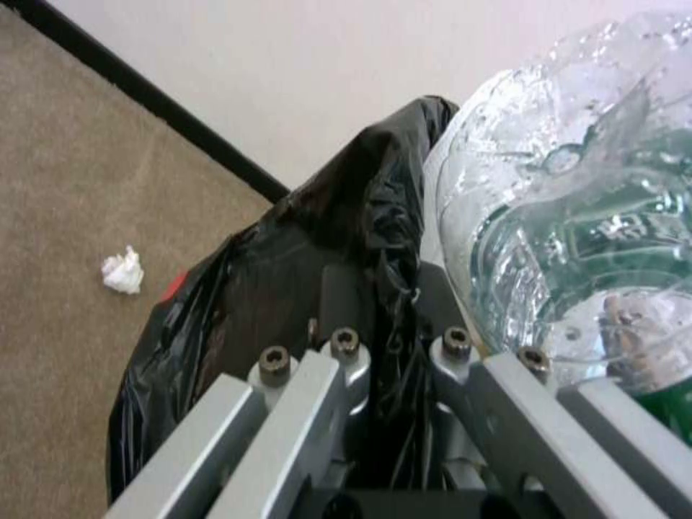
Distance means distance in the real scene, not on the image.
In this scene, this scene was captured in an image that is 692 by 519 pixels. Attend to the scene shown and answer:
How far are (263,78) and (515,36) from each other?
559mm

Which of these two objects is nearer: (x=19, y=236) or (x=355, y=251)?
(x=355, y=251)

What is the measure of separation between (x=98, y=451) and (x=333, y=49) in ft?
2.22

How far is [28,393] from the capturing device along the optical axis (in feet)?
1.44

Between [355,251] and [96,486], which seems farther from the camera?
[96,486]

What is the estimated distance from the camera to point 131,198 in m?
0.66

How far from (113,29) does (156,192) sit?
0.865 ft

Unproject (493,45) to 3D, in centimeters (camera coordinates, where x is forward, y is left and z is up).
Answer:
(76.3, -33.4, 35.3)

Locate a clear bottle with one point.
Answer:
[577, 217]

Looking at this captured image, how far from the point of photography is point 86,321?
516 mm

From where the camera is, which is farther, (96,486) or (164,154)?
(164,154)

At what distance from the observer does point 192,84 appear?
0.77 meters

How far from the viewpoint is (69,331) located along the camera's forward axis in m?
0.50

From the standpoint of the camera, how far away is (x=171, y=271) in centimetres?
64.4

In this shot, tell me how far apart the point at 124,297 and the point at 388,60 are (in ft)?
2.06

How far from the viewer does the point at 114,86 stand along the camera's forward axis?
2.448ft

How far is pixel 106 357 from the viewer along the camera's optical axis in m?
0.51

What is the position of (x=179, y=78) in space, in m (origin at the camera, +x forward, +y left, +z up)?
(0.757, 0.357, 0.294)
